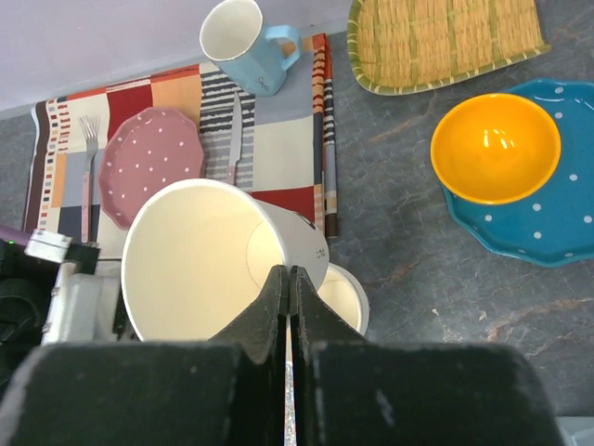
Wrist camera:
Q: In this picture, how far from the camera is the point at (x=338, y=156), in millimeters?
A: It's 471 millimeters away.
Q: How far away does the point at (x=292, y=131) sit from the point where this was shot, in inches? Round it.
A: Maybe 19 inches.
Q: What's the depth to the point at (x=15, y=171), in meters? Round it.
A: It's roughly 0.68 meters from the lens.
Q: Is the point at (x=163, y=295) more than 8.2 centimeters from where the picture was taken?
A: yep
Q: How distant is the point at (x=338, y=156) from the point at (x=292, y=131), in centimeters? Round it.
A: My estimate is 7 centimeters.
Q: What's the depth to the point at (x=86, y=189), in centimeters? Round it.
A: Around 60 centimeters.
